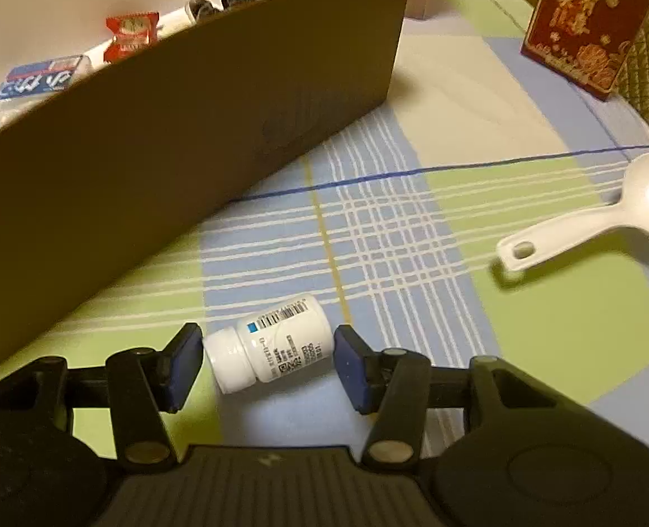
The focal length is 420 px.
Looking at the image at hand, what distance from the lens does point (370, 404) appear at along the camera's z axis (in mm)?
107

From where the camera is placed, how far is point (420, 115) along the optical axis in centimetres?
29.3

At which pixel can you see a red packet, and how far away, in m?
(130, 37), 0.286 m

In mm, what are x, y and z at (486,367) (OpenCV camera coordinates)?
(41, 26, 97)

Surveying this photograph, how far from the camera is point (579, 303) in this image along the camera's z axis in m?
0.225

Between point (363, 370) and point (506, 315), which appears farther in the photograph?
point (506, 315)

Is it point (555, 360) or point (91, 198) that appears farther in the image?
point (555, 360)

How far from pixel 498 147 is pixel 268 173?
17.2cm

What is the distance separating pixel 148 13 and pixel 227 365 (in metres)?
0.365

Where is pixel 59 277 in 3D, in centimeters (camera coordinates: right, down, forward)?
(-12.4, 0.8, 16.9)

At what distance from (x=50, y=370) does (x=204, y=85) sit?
0.428 ft

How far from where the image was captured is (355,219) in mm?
240

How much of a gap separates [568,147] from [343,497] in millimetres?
342

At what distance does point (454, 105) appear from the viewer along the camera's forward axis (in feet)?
0.995

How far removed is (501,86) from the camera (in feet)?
1.074

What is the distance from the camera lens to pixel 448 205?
0.251m

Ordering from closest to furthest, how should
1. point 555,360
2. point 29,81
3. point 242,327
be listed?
point 242,327
point 555,360
point 29,81

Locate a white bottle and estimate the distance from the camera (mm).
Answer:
[270, 347], 142 mm

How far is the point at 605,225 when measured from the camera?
0.212m

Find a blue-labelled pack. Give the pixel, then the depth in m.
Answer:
(37, 82), 0.243 m

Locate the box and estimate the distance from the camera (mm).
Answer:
[144, 178], 172 mm
